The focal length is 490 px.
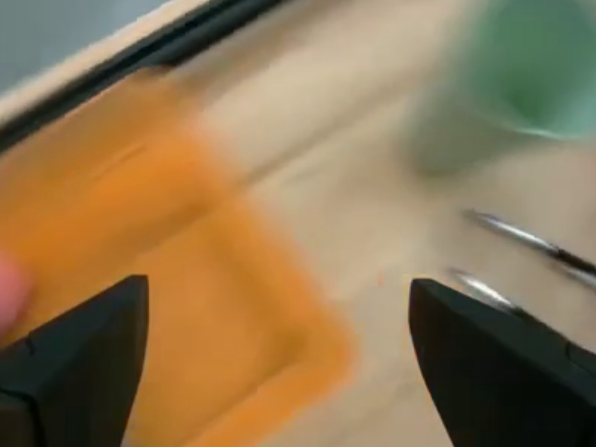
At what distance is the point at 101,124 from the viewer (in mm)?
266

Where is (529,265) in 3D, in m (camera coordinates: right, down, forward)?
(0.145, 0.027, 0.328)

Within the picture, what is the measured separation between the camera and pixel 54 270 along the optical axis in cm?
28.2

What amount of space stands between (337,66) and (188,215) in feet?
0.466

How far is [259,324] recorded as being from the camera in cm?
29.6

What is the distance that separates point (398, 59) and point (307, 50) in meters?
0.062

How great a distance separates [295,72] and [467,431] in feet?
0.912

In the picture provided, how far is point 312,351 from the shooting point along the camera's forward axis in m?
0.297

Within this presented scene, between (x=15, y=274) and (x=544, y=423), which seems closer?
(x=544, y=423)

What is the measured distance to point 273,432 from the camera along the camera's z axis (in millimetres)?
285

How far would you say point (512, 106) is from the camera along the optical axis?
0.301 meters

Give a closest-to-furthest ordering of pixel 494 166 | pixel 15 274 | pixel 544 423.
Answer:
pixel 544 423 → pixel 15 274 → pixel 494 166

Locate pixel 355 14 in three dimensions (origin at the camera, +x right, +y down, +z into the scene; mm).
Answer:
(39, -144, 342)

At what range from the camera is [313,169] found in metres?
0.318

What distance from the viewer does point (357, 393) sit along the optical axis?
0.297 metres

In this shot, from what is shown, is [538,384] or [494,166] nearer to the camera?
[538,384]

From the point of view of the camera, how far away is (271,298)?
11.79 inches

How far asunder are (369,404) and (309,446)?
43 millimetres

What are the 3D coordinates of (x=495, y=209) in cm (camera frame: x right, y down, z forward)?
(12.6, -0.9, 33.2)

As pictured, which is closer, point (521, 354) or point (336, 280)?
point (521, 354)

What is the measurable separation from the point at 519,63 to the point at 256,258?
0.185 m

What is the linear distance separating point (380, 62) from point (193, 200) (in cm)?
15.8

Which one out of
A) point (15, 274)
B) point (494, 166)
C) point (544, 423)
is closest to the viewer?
point (544, 423)
